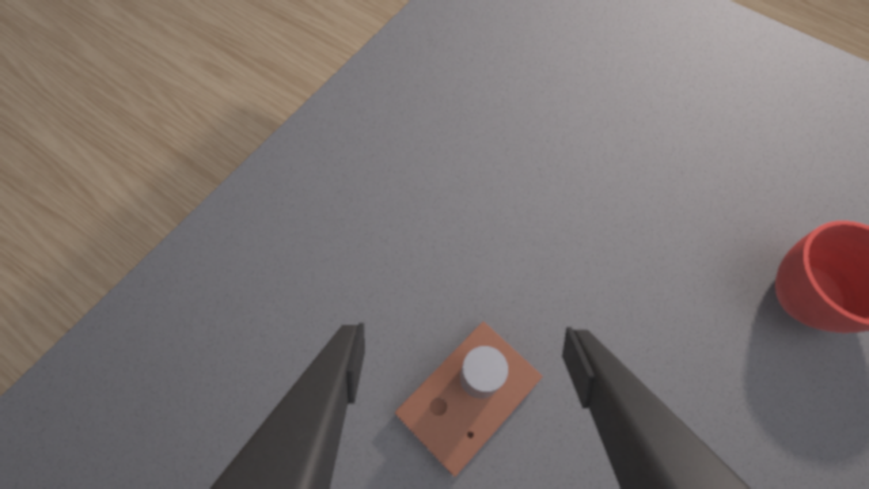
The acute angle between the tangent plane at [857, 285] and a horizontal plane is 67°.
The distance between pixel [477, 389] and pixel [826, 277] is 31 centimeters.
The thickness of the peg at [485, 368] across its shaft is 3 centimeters.
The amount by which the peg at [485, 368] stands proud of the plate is 4 centimeters.
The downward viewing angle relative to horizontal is 66°.
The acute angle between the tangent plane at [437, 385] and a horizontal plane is 0°.
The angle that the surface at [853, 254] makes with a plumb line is 12°.
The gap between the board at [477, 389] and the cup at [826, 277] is 20 centimeters.
